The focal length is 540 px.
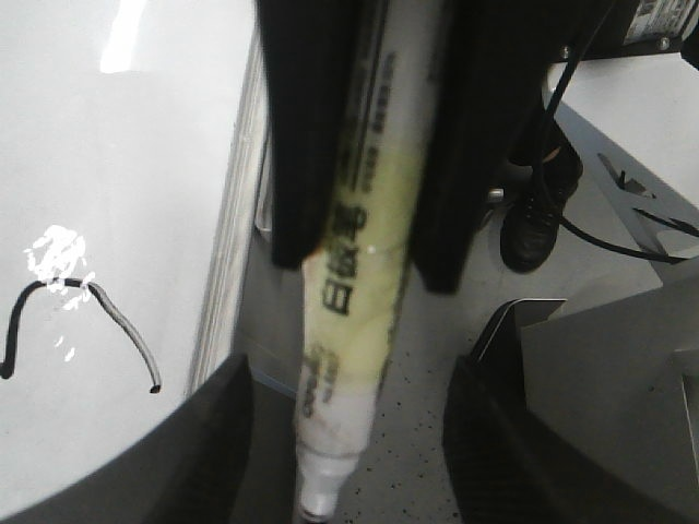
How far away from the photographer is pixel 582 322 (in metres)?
0.664

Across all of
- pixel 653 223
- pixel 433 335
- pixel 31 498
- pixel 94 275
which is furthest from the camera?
pixel 433 335

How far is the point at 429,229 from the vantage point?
0.078 m

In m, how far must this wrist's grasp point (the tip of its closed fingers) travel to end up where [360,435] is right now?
0.016

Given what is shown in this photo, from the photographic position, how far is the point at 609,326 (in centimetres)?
60.4

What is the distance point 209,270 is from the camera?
0.908 ft

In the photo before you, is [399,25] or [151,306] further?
[151,306]

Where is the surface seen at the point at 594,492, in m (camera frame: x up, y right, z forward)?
(-0.032, 0.031, 0.069)

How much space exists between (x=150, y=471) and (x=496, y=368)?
0.894 meters

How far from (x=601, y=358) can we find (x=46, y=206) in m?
0.580

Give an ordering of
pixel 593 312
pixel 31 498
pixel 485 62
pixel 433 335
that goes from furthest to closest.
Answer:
1. pixel 433 335
2. pixel 593 312
3. pixel 31 498
4. pixel 485 62

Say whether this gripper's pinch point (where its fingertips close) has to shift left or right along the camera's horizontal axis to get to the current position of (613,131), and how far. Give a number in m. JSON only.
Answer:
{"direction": "right", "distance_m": 0.198}

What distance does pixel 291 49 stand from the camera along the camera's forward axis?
0.067 meters

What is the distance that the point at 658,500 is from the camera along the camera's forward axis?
50.0 centimetres

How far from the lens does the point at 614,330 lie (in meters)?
0.596

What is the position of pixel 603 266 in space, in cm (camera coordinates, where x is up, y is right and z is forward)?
(-5.5, 51.9, 111.3)

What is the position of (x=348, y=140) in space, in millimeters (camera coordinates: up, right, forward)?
(14, 0, 77)

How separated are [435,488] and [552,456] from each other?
0.960 m

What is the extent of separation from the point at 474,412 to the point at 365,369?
0.067ft

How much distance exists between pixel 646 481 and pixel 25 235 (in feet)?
1.842

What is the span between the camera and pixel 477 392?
0.314 feet

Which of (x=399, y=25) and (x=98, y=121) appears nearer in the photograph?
(x=399, y=25)

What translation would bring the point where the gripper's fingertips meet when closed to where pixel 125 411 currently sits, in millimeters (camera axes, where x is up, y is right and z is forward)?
(-40, -96, 115)

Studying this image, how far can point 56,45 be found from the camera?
0.254 metres

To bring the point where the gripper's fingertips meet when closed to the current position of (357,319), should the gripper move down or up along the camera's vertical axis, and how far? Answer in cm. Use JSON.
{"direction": "up", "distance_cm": 2.0}

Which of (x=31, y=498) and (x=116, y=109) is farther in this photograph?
(x=116, y=109)

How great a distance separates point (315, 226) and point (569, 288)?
111.3 cm
